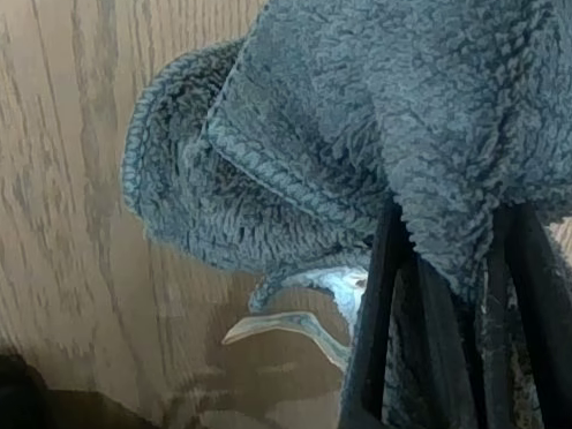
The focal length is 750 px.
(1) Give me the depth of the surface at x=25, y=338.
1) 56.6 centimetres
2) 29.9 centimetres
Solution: 1) 56.6 centimetres
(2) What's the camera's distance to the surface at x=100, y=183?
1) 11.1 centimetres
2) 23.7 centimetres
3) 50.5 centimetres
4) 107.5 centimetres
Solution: 3) 50.5 centimetres
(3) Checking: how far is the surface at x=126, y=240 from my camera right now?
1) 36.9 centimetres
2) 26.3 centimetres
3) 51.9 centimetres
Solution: 3) 51.9 centimetres
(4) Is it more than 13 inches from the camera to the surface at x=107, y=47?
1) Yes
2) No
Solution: 1) Yes
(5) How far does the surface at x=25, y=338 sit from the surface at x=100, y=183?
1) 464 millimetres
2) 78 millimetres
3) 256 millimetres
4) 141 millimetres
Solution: 4) 141 millimetres
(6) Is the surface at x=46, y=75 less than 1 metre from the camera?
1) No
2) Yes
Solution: 2) Yes
